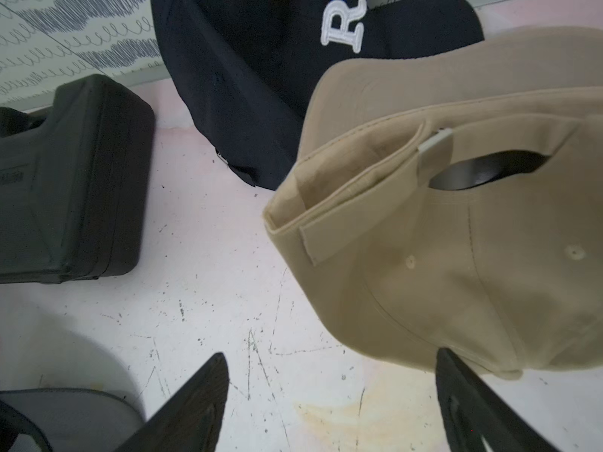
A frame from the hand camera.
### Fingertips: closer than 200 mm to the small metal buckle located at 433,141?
yes

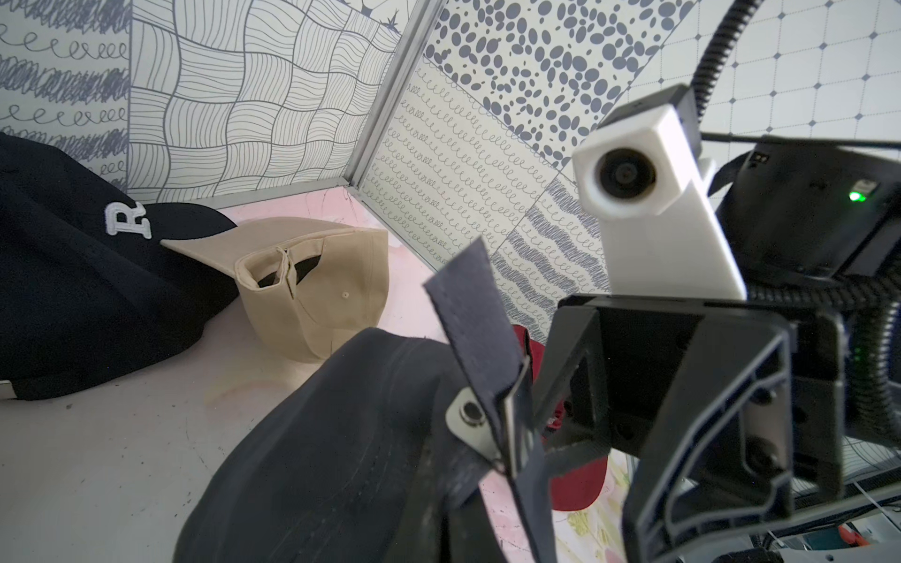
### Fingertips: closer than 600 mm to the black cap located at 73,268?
yes

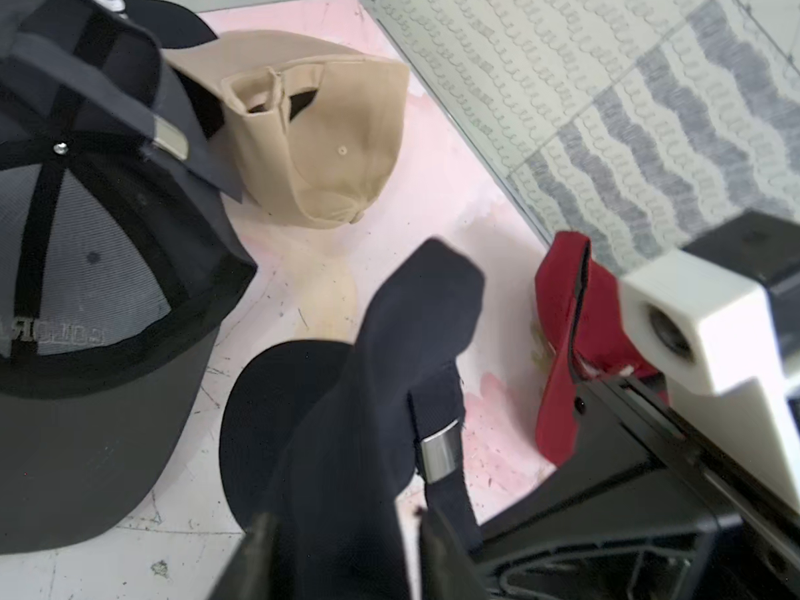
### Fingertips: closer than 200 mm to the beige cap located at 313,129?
no

